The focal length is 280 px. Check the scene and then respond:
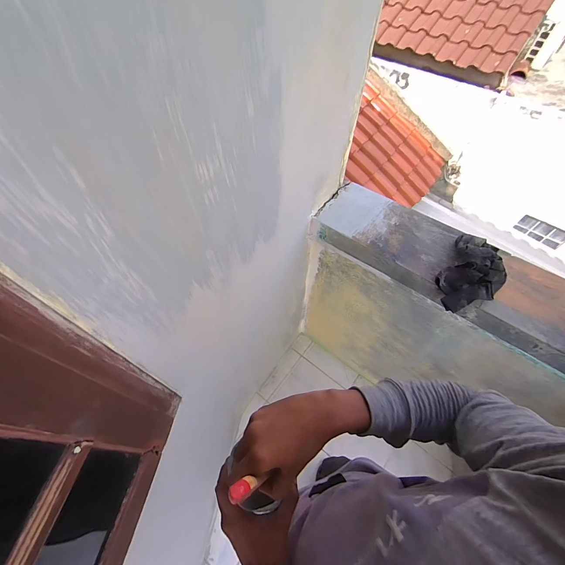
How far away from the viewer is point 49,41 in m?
0.216

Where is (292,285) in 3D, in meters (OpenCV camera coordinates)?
(0.039, 0.011, 1.080)

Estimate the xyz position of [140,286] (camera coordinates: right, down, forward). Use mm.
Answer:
(-204, 5, 405)

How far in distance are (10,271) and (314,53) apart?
1.705 ft

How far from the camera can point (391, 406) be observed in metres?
0.348

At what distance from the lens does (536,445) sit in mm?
255

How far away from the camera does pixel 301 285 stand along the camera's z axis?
115.3cm

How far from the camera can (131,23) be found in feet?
0.823

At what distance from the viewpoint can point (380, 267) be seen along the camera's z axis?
0.790 metres

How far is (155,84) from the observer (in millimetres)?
292

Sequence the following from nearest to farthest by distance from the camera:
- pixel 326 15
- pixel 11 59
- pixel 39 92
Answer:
pixel 11 59 < pixel 39 92 < pixel 326 15

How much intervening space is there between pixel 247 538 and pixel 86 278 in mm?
384

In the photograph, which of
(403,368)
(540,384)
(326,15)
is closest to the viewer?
(326,15)

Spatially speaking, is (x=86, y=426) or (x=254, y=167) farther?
(x=254, y=167)

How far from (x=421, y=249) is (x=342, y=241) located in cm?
21.9

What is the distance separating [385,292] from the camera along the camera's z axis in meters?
0.930

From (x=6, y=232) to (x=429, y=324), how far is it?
39.79 inches

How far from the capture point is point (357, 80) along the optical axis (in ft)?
2.103

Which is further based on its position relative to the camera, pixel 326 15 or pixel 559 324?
pixel 559 324

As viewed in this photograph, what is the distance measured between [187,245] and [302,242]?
1.634 ft

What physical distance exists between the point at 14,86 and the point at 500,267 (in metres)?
0.887

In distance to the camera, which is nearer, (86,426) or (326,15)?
(86,426)

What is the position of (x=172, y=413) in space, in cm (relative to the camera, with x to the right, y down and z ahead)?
(-24.1, 28.7, 62.1)
